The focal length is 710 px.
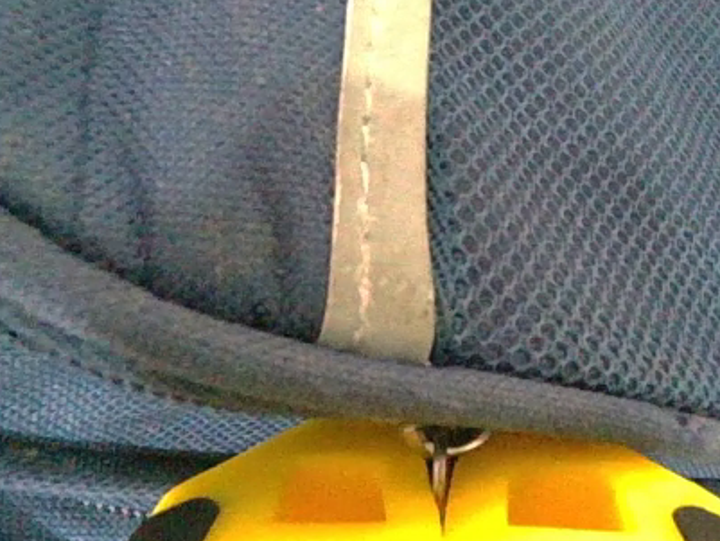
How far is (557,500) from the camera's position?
72 millimetres

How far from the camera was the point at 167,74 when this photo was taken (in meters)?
0.074

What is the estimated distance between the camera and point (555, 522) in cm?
7.2

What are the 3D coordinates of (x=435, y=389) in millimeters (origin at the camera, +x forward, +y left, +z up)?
(67, -7, -11)

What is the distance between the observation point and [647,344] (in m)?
0.076

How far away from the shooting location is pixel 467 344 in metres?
0.069

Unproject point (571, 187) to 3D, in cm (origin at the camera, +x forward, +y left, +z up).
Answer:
(7.9, -2.4, 1.0)

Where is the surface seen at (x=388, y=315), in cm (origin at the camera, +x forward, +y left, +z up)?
(7.0, -0.3, -0.4)

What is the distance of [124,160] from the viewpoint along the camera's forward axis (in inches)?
2.83

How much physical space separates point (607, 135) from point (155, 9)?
0.054 m

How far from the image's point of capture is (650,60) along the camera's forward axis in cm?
8.9

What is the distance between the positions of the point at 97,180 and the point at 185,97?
12 mm

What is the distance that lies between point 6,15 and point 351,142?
1.43 inches

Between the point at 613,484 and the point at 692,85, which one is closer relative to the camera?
the point at 613,484

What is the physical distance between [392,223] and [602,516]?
0.116 feet

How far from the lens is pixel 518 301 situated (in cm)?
7.1

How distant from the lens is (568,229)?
0.252ft

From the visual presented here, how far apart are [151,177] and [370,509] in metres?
0.039

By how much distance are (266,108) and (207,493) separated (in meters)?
0.038
